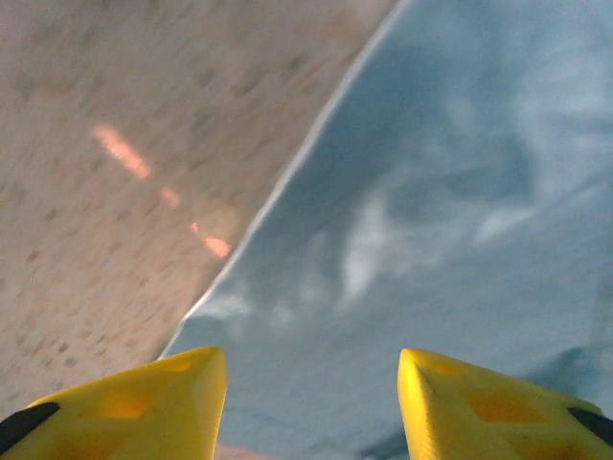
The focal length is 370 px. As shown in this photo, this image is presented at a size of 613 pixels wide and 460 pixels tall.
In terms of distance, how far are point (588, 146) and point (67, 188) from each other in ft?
0.511

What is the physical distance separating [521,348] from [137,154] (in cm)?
15.7

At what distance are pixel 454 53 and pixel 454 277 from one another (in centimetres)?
7.3

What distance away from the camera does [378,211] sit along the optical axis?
0.386ft

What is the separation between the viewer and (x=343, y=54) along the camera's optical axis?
96 millimetres

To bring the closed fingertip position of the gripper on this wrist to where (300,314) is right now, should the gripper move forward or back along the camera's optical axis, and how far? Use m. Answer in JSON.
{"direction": "forward", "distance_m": 0.042}

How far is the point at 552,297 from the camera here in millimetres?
137

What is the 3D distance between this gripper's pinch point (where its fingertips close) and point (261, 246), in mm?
43

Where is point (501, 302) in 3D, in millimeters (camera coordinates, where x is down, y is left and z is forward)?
(27, -72, 137)

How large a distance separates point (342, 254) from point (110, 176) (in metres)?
0.075

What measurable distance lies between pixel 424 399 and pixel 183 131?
0.088 metres

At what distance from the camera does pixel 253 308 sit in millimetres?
132

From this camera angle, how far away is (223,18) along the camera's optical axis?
0.297 feet

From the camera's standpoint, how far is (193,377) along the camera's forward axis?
0.073m

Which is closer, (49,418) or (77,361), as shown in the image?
(49,418)

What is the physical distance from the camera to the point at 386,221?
120mm

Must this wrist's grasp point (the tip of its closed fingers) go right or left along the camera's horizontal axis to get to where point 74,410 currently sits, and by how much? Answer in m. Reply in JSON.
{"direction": "left", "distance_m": 0.040}

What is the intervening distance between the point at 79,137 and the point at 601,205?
0.529 ft

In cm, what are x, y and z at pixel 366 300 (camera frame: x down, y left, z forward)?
(2.5, -2.1, 13.4)

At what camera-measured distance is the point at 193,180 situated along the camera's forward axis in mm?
109

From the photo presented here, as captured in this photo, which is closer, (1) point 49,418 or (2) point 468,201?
(1) point 49,418

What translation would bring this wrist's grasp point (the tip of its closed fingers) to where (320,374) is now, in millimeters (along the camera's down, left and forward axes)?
(24, -4, 56)

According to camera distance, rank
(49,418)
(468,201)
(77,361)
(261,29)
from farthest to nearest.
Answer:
(77,361)
(468,201)
(261,29)
(49,418)

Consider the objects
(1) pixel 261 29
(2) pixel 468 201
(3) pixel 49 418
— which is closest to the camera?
(3) pixel 49 418

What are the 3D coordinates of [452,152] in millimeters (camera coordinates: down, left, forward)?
(-23, -43, 110)

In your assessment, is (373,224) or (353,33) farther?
(373,224)

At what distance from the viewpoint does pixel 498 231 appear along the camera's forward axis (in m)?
0.123
